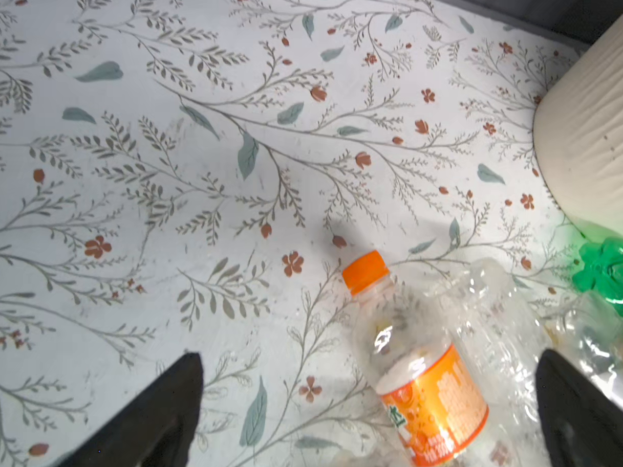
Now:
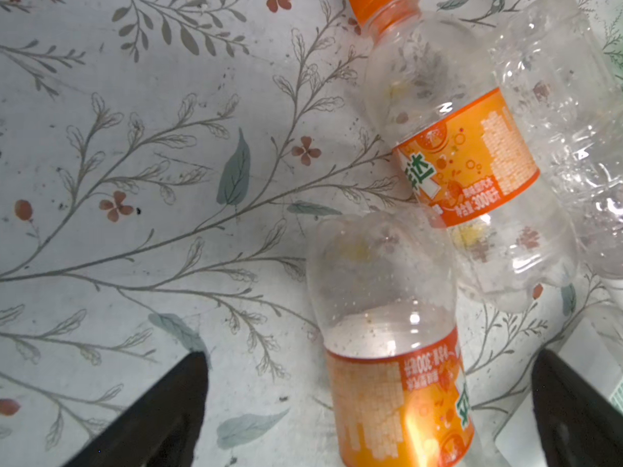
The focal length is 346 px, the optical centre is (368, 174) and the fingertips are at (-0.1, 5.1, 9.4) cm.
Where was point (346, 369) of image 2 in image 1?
out of view
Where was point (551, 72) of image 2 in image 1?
[492, 318]
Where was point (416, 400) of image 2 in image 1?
out of view
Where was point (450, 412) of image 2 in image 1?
out of view
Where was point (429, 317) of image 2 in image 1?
out of view
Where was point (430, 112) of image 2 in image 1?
[400, 373]
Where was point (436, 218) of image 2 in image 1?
[411, 458]
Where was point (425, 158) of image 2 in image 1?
[399, 410]
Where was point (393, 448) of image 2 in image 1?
out of view
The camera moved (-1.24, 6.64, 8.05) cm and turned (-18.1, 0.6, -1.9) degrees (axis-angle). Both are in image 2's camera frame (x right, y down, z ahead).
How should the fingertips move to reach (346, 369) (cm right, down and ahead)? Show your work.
Same point in image 1: out of view, so can't triangulate
Depth by eye ≈ 13.0 cm
Right of the camera ≈ -0.8 cm
Down from the camera ≈ 6.9 cm
Offset = (right, down, depth) − fingertips = (-0.8, 6.9, 13.0) − (-0.1, 5.1, 9.4) = (-0.7, 1.8, 3.6) cm
Would the fingertips close on that exact spot? no
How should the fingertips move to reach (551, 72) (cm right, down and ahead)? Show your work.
Same point in image 1: (492, 318)
Lens distortion: small, but non-square pixels can throw off triangulation
Depth by eye ≈ 16.3 cm
Right of the camera ≈ 8.7 cm
Down from the camera ≈ -4.5 cm
Offset = (right, down, depth) − fingertips = (8.7, -4.5, 16.3) − (-0.1, 5.1, 9.4) = (8.8, -9.6, 6.9) cm
Would the fingertips close on that exact spot? no
